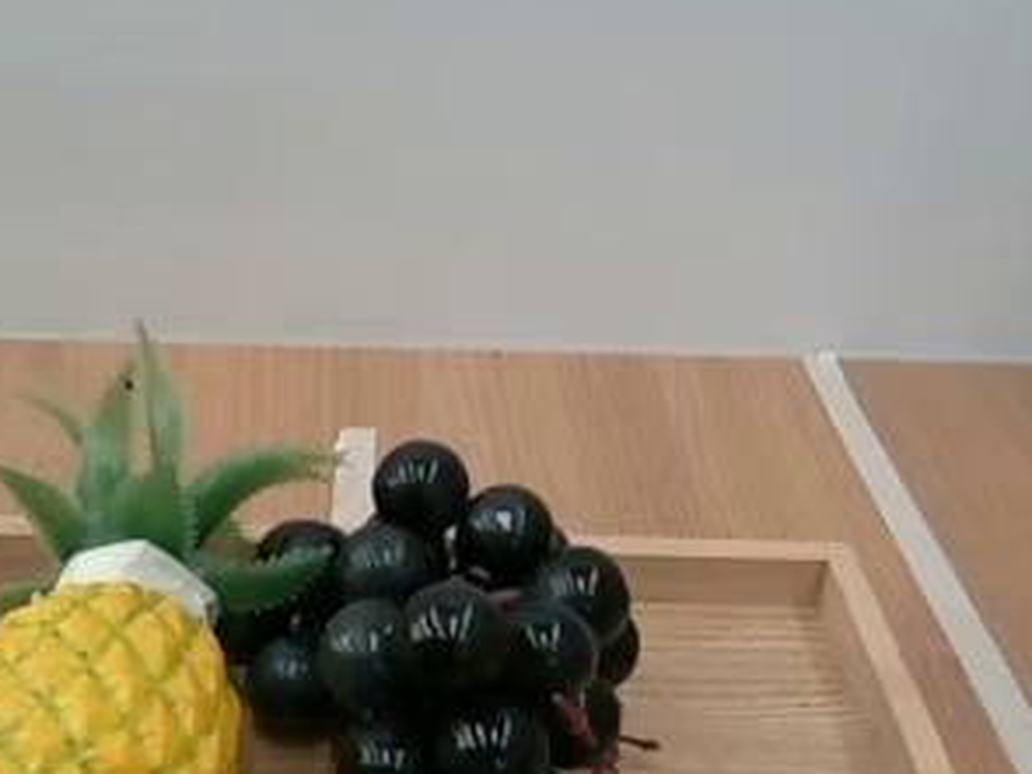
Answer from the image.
Am I right that the grapes seen at (453, 660) is wider than 41 millimeters? True or false?
False.
How far is the grapes seen at (453, 660) from where the picture was taken?
About 240 millimeters.
